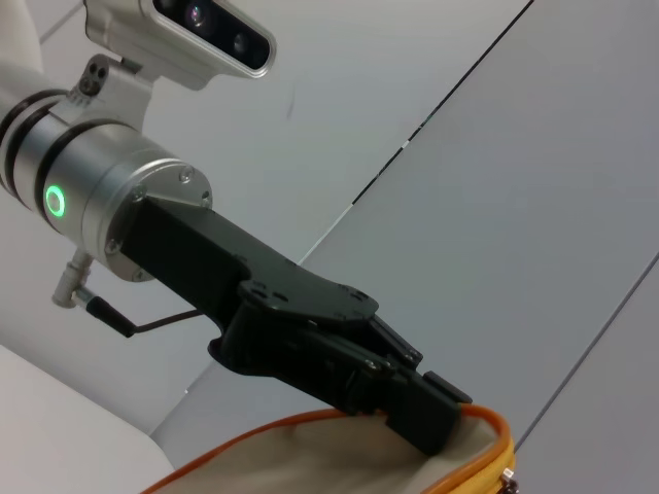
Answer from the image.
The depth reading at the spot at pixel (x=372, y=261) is 81.2 cm.
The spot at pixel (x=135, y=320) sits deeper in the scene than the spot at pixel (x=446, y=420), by 57.8 cm.
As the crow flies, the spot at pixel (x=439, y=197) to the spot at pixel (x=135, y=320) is 41.7 cm.
